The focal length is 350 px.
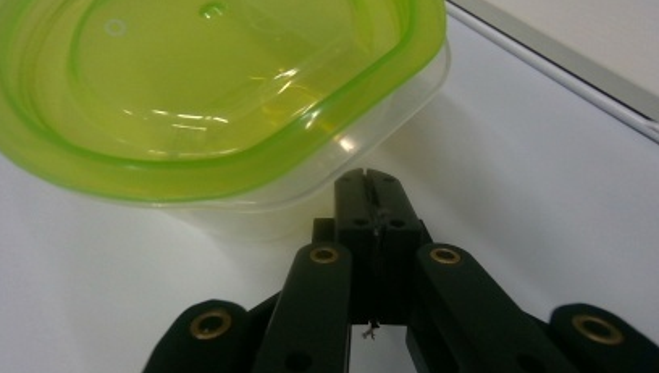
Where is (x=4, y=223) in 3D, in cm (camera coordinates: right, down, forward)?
(-11.6, 1.3, 12.4)

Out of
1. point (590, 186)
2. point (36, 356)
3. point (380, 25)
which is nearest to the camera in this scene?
point (36, 356)

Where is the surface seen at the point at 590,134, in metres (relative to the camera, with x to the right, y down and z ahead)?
(0.102, -0.020, 0.136)

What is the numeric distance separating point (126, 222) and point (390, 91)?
0.110 meters

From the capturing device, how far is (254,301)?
0.107 m

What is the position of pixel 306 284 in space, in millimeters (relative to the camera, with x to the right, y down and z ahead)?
(-4, 18, 64)

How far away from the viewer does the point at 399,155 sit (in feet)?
0.439

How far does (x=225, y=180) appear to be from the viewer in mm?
110

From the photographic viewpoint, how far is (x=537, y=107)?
143 millimetres

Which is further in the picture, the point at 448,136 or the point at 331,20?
the point at 331,20

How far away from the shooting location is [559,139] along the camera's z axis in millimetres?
135

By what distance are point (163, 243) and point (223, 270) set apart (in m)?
0.024

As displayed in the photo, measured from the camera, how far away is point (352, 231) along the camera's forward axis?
7.8 centimetres

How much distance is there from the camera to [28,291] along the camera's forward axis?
0.368ft

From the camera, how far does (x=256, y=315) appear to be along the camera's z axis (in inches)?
2.46

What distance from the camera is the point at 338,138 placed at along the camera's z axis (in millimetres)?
125

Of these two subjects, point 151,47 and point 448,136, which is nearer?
point 448,136

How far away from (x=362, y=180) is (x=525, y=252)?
0.061 metres

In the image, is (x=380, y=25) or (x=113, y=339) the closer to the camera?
(x=113, y=339)

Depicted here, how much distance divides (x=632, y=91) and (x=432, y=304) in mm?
131

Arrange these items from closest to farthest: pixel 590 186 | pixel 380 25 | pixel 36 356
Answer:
pixel 36 356, pixel 590 186, pixel 380 25

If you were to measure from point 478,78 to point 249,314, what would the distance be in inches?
5.44

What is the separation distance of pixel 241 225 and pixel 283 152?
27mm
